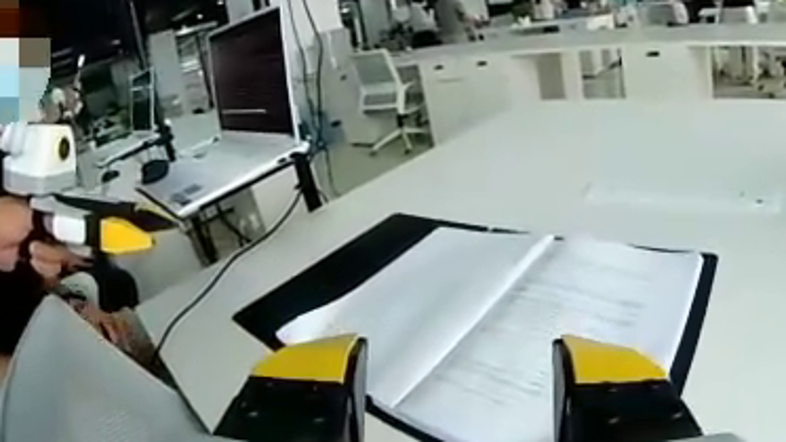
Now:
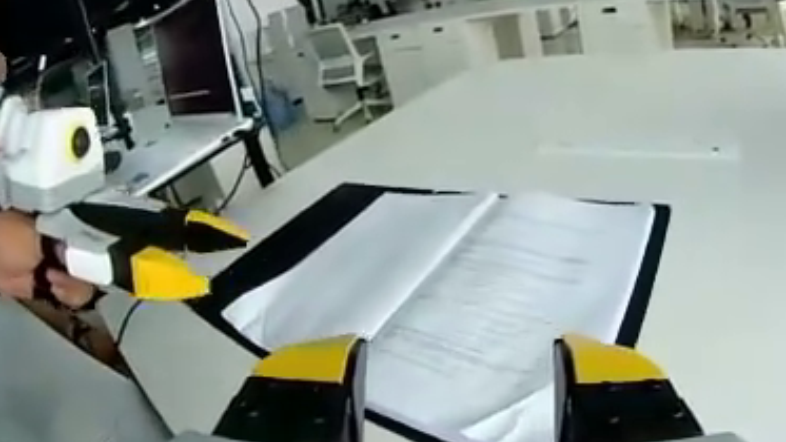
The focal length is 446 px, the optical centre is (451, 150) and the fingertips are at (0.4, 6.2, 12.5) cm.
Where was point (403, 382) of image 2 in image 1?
[466, 410]
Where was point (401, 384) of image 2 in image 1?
[464, 412]
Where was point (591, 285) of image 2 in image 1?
[644, 327]
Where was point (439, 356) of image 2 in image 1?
[500, 388]
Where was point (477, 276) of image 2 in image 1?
[535, 314]
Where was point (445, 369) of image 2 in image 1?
[506, 400]
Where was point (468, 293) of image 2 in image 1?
[528, 329]
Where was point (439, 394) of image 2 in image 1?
[501, 424]
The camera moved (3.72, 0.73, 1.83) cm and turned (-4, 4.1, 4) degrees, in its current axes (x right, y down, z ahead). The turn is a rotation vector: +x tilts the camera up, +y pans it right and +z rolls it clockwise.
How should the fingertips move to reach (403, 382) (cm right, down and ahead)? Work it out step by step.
Same point in image 1: (466, 410)
Lens distortion: too large to triangulate
Estimated depth ≈ 29.0 cm
Right of the camera ≈ -3.5 cm
Down from the camera ≈ 16.8 cm
Offset = (right, down, depth) - fingertips = (-3.5, 16.8, 29.0) - (0.4, 6.2, 12.5) = (-3.9, 10.6, 16.5) cm
Between the fingers? no
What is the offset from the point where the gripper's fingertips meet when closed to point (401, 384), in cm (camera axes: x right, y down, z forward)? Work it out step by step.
Same point in image 1: (464, 412)
Lens distortion: too large to triangulate
Estimated depth ≈ 28.8 cm
Right of the camera ≈ -3.6 cm
Down from the camera ≈ 16.8 cm
Offset = (right, down, depth) - fingertips = (-3.6, 16.8, 28.8) - (0.4, 6.2, 12.5) = (-4.0, 10.6, 16.3) cm
Between the fingers? no
